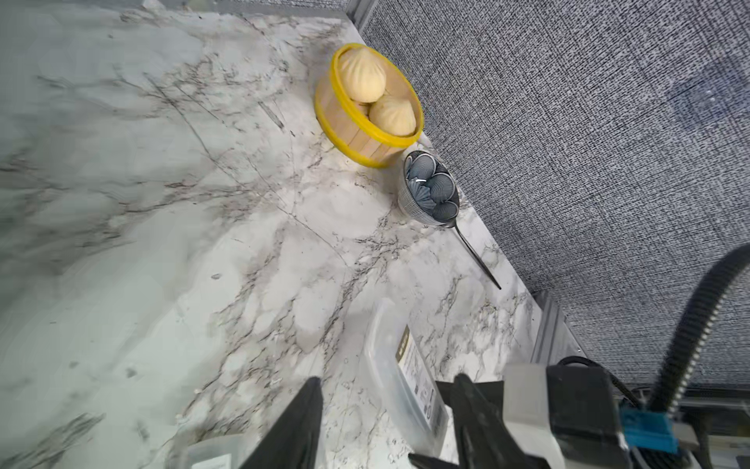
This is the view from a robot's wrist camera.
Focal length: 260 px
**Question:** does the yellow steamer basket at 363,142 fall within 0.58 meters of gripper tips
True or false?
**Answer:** True.

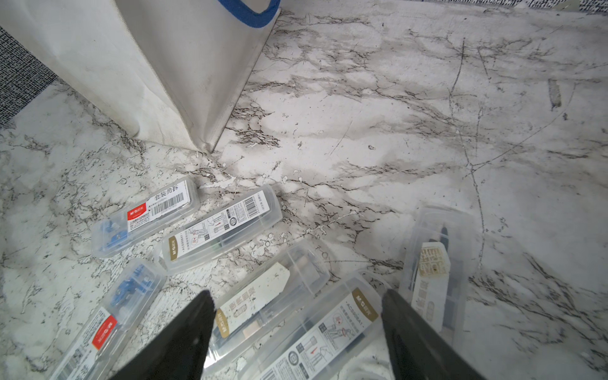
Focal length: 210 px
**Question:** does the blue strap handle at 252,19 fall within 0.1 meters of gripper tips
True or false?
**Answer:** False.

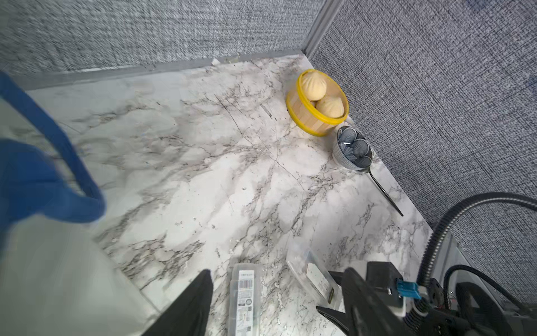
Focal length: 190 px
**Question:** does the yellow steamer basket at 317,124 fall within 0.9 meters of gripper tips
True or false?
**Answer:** True.

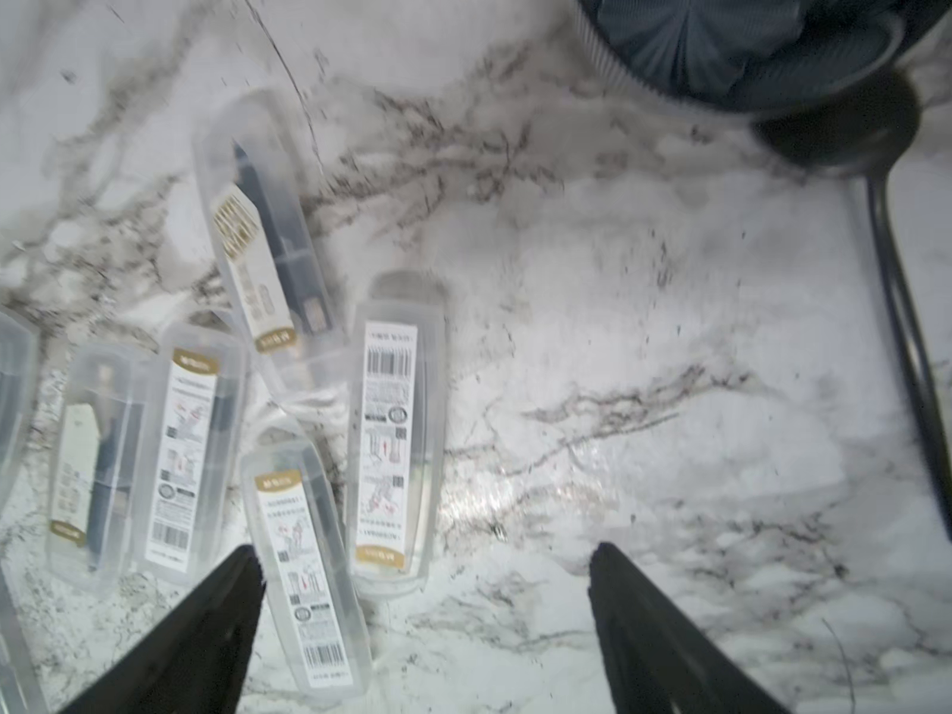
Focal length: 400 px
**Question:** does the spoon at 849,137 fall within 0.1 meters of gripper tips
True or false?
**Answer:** False.

